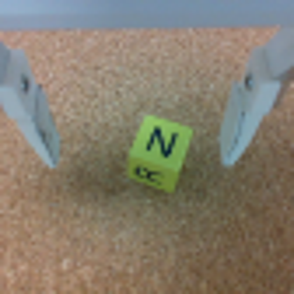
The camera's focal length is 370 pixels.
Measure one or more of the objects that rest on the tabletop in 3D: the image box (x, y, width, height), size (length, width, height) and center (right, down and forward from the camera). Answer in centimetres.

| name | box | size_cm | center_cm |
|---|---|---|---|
| yellow letter cube | [130, 116, 62, 76] | [3.8, 3.5, 3.0] | [0.9, 0.5, 25.5] |

